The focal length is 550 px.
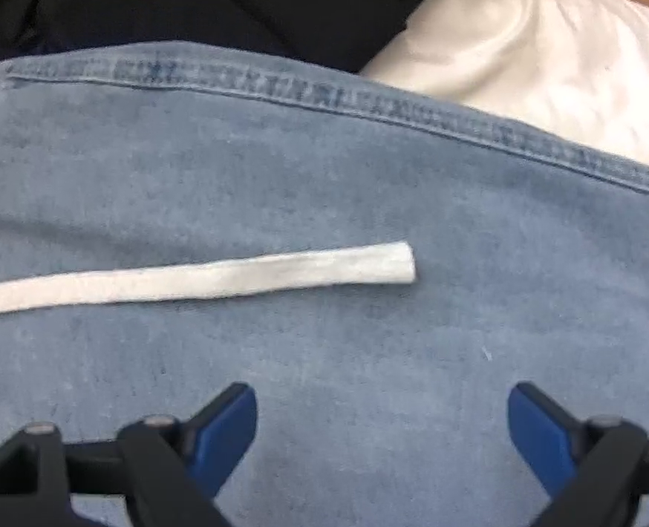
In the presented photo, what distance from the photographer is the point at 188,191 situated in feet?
0.663

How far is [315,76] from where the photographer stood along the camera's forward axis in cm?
21.3

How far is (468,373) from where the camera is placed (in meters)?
0.193

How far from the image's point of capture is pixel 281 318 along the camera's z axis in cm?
19.4

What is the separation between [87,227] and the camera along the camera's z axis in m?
0.198

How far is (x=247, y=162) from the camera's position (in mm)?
208

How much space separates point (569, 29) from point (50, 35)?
0.871 ft

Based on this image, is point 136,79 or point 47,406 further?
point 136,79

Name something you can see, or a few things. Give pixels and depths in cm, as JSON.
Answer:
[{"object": "light blue denim garment", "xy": [386, 223], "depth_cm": 20.5}, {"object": "white drawstring", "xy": [126, 286], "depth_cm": 19.1}, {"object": "white bed sheet", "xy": [646, 75], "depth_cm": 25.7}]

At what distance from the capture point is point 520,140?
21.3 cm

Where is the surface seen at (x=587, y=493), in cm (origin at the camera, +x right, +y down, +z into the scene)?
(3.8, 3.4, 6.9)

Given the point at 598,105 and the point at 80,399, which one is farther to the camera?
the point at 598,105

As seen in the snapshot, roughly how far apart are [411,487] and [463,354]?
52mm

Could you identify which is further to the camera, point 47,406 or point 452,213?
point 452,213

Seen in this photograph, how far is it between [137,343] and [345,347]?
2.90 inches

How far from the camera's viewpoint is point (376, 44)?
218 mm

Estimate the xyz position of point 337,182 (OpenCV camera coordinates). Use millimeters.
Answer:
(5, -31, 208)

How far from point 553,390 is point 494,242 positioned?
0.062 metres
